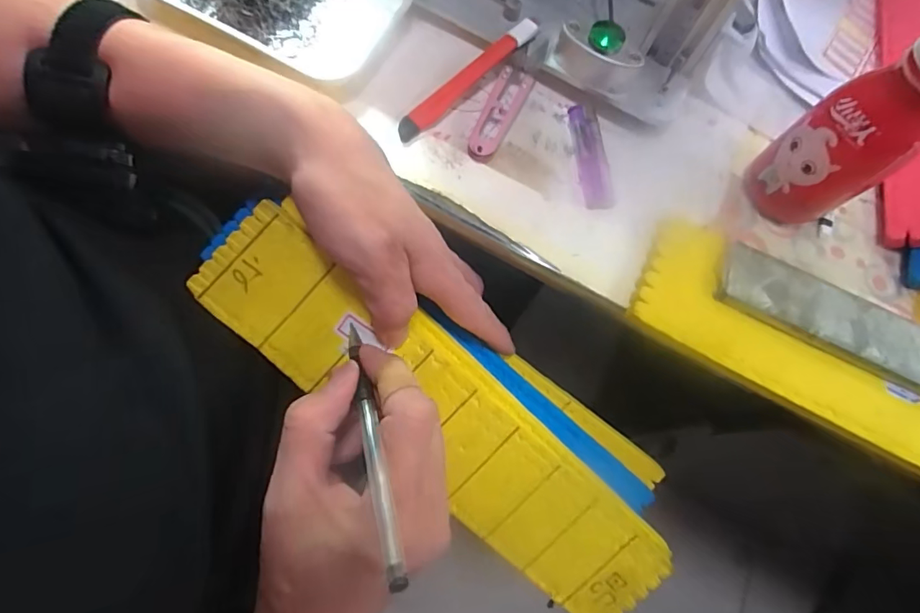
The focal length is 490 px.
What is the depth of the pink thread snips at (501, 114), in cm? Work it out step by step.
Opposite edges: (522, 70), (474, 159)
Physical size ≈ 6.7 cm
Size in the image = sqrt((522 - 474)^2 + (159 - 70)^2) = 101 px
Distance = focal length * physical size / size in the image = 490 * 6.7 / 101 = 32.5 cm
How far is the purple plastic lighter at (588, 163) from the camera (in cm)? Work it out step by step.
Opposite edges: (580, 104), (599, 209)
Physical size ≈ 7.1 cm
Size in the image = sqrt((599 - 580)^2 + (209 - 104)^2) = 107 px
Distance = focal length * physical size / size in the image = 490 * 7.1 / 107 = 32.5 cm
